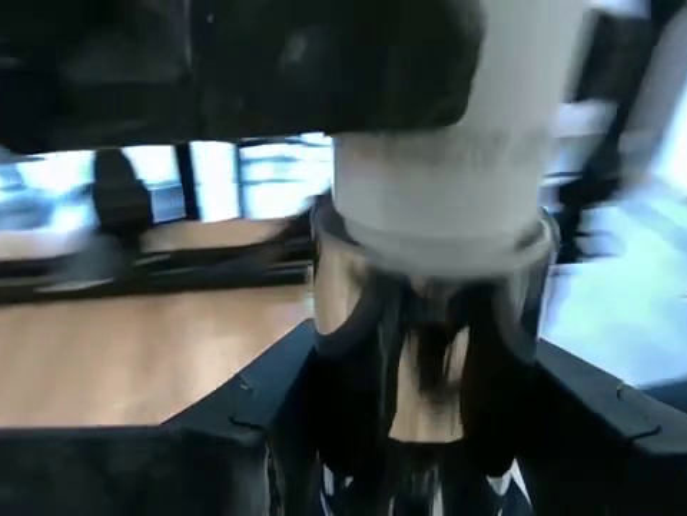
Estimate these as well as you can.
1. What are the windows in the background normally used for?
Letting in daylight
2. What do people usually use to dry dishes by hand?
A dish towel
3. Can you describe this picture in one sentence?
A blurry close-up shows a white rounded object meeting a shiny cylindrical piece between dark gripper parts, with a light brown surface and bright windows behind.
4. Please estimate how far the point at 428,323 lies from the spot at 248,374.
~31 mm
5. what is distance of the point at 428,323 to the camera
~70 mm
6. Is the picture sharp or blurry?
It is quite blurry, especially in the background.
